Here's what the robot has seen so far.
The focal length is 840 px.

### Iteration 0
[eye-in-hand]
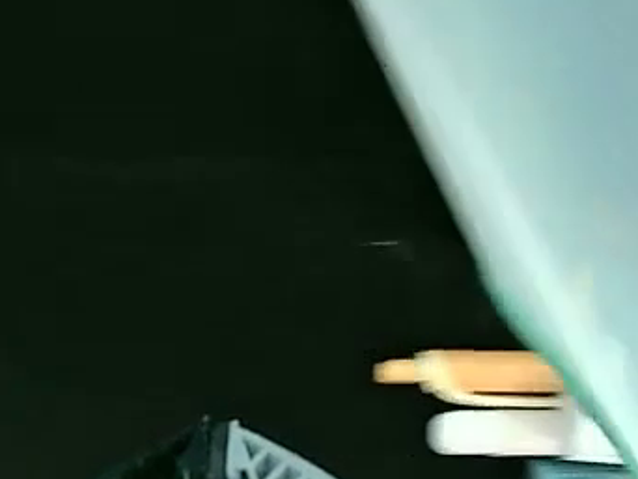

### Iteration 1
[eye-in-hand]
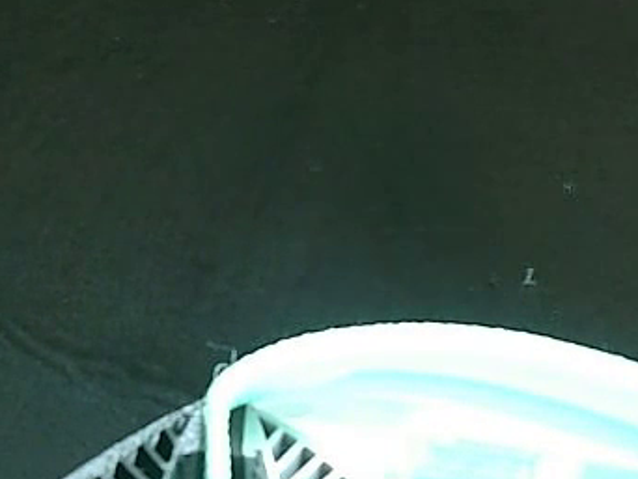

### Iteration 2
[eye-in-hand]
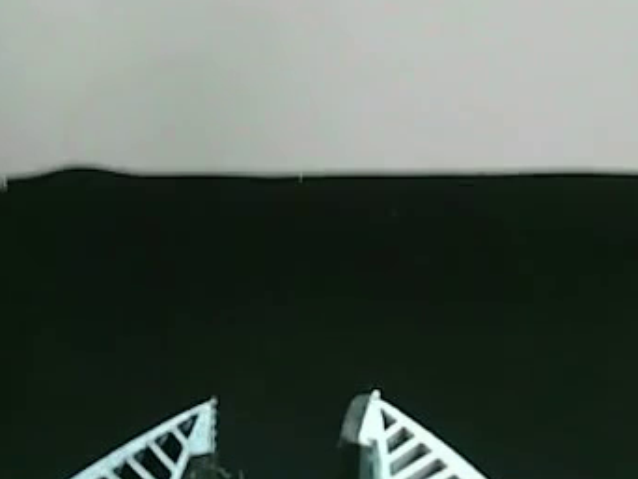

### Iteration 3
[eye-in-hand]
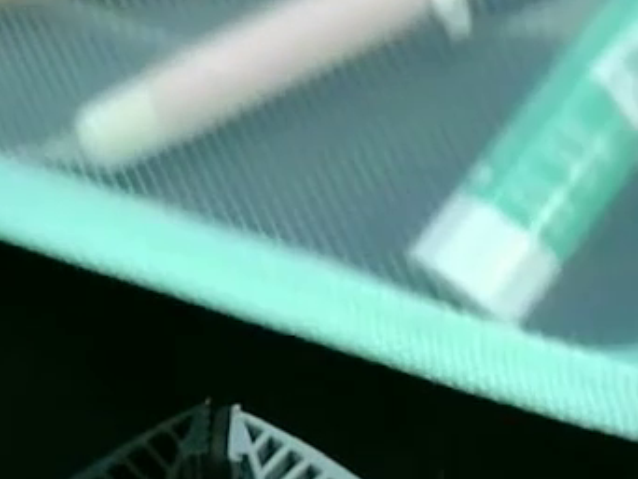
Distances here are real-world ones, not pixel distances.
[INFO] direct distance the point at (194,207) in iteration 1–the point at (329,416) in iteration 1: 19 cm.
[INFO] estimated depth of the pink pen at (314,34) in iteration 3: 16 cm.
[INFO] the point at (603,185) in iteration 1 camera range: 33 cm.
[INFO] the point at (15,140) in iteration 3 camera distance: 16 cm.
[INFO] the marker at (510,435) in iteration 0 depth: 22 cm.
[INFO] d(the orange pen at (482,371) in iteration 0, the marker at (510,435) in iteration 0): 2 cm.
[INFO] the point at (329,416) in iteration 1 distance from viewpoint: 15 cm.
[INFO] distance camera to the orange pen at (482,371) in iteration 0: 22 cm.
